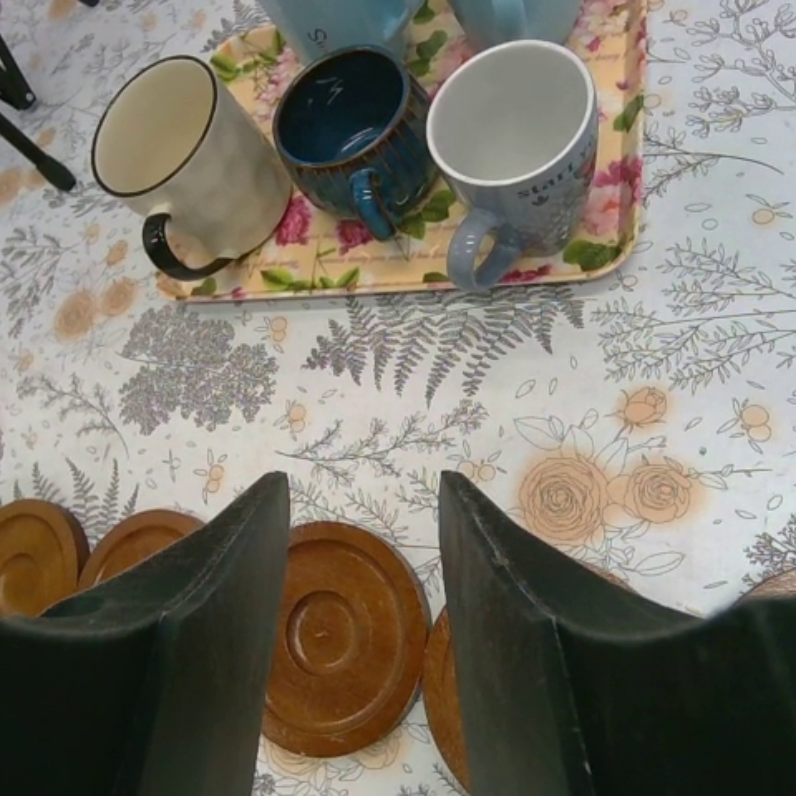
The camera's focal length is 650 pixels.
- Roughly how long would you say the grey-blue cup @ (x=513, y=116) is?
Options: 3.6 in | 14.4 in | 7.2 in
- 3.6 in
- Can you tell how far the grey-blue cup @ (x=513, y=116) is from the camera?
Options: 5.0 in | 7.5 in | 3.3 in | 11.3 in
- 11.3 in
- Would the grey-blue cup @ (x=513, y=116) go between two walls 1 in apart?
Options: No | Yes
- No
